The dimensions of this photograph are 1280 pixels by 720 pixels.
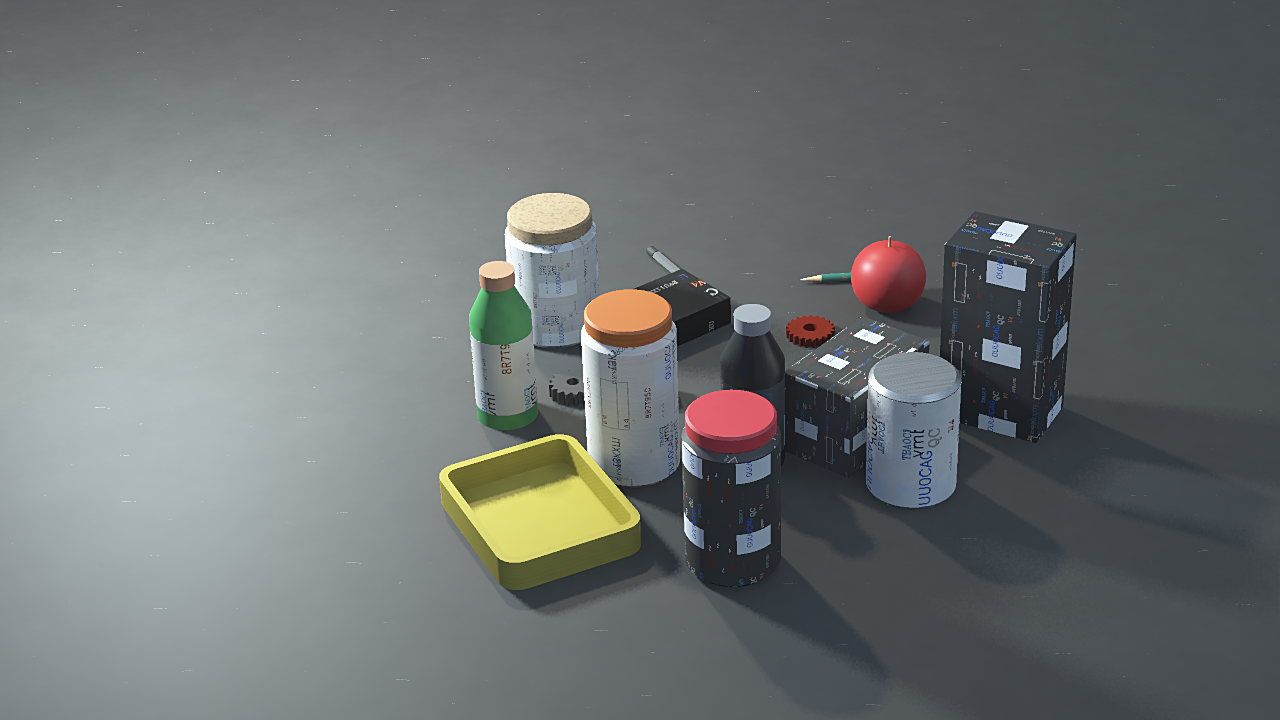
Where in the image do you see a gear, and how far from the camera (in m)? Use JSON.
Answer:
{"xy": [810, 331], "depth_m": 2.043}

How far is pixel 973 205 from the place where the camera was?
2.259m

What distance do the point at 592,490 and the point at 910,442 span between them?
267 millimetres

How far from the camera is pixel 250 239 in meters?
2.249

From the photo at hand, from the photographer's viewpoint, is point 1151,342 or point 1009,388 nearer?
point 1009,388

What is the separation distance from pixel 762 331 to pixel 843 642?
27.5 centimetres

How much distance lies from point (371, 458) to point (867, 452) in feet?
1.391

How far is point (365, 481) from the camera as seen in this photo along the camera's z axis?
6.157 ft

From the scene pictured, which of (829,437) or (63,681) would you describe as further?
(829,437)

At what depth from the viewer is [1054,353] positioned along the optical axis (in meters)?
1.874

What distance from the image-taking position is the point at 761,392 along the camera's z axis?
5.976 feet

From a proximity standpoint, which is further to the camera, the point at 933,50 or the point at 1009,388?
the point at 933,50

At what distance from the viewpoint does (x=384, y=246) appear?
7.306 ft

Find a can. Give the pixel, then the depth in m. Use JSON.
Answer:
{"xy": [912, 430], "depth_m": 1.771}

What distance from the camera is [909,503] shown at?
180.8 cm

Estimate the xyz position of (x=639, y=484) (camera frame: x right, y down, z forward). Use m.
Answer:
(0.000, 0.103, 1.847)

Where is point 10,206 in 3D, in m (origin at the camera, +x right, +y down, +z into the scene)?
(-0.657, -0.160, 2.328)

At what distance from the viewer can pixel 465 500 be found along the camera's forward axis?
1843 millimetres

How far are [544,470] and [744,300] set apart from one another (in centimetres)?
33.2
